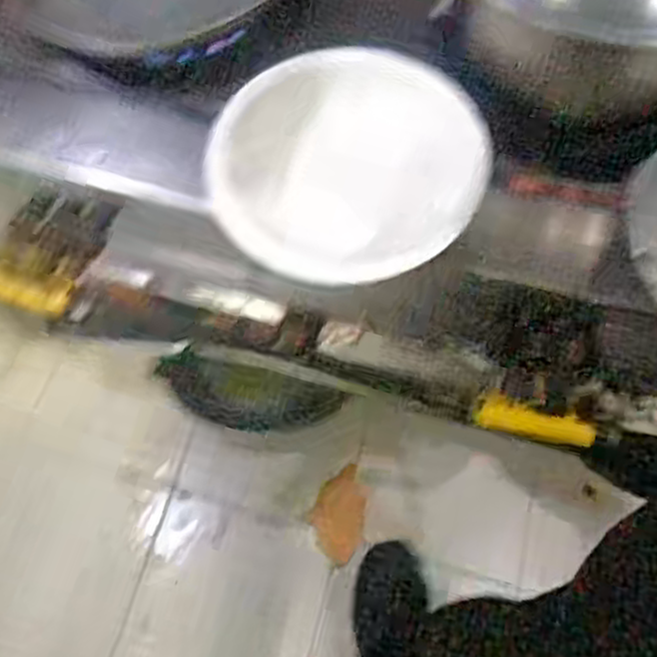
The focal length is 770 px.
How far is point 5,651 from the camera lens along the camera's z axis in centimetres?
140.4

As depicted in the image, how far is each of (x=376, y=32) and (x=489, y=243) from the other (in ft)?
0.849

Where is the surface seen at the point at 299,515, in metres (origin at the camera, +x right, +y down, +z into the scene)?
(-0.047, 0.298, 1.412)

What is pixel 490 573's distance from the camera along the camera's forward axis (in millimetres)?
1345

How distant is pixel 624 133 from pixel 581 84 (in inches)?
2.78

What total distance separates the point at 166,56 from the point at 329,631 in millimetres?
960

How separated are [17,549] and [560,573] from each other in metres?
0.950

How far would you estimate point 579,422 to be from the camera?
717mm

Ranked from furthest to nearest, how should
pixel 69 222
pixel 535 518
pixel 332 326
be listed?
pixel 535 518 → pixel 332 326 → pixel 69 222

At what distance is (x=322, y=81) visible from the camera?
2.327ft

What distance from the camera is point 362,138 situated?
0.700m

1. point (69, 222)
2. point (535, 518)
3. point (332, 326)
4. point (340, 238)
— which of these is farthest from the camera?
point (535, 518)

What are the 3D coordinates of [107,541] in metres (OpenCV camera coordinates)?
(-0.370, 0.338, 1.422)

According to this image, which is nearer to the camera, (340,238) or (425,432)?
(340,238)

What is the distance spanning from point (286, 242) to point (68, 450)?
103.4cm

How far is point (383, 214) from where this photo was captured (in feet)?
2.218

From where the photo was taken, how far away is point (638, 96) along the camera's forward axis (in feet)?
2.254

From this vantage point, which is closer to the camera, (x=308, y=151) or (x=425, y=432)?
(x=308, y=151)

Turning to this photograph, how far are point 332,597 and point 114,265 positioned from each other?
69.1cm

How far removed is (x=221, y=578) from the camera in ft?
4.559

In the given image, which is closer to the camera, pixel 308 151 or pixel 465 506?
pixel 308 151

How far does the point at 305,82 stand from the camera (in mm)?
708

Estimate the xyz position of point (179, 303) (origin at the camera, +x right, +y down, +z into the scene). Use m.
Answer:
(-0.192, -0.042, 1.024)
